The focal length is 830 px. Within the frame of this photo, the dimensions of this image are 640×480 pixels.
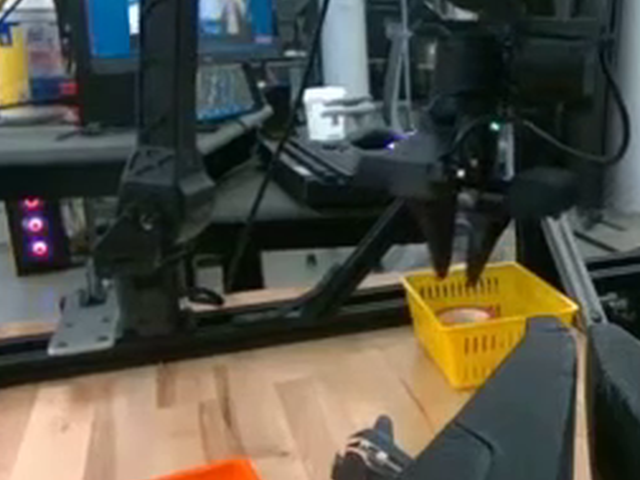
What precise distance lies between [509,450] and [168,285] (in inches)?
26.23

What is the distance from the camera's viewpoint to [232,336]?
735mm

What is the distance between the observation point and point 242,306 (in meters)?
0.790

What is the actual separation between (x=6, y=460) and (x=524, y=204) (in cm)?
40.0

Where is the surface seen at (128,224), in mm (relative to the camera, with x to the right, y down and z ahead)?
(-146, -13, 701)

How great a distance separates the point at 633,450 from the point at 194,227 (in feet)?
2.135

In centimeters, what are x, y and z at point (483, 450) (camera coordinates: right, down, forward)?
(1.4, 1.8, 6.9)

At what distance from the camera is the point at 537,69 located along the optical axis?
62.8 cm

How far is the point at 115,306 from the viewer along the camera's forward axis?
0.794 metres

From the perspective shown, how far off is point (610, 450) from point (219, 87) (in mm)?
1102

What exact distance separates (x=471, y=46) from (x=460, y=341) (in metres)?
0.227

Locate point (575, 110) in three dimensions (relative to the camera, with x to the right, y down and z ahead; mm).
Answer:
(205, -105, 637)

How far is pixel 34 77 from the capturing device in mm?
1308

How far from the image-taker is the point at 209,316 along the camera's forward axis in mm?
773

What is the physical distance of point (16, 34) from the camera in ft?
4.280

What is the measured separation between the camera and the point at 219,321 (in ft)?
2.507

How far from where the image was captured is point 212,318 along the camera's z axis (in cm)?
76.7
